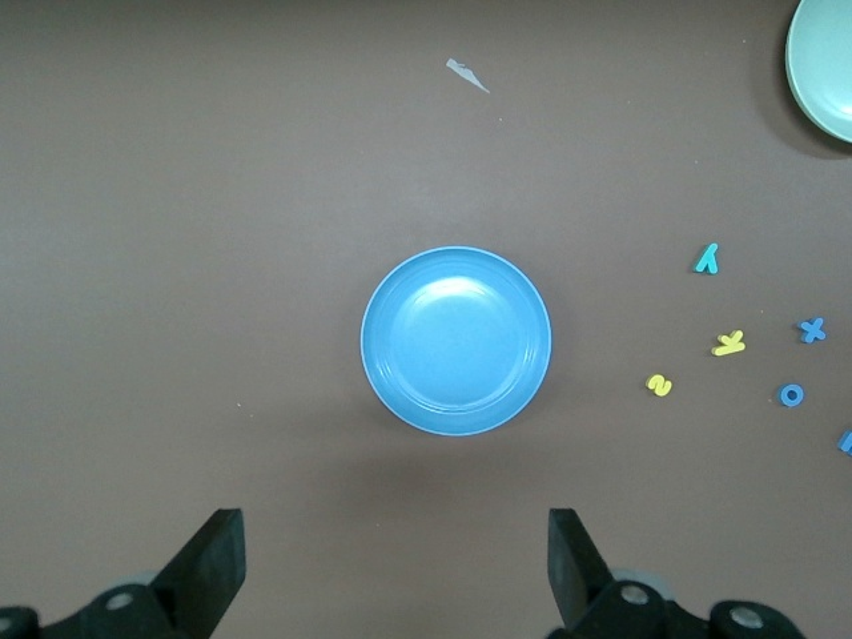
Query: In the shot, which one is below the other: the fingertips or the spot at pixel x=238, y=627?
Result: In the shot, the spot at pixel x=238, y=627 is below the fingertips.
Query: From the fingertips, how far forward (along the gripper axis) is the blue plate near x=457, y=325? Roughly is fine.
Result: Approximately 0.39 metres.
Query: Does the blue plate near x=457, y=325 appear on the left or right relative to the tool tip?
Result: Confirmed: right.
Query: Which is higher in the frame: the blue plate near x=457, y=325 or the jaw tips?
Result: The blue plate near x=457, y=325 is higher in the frame.
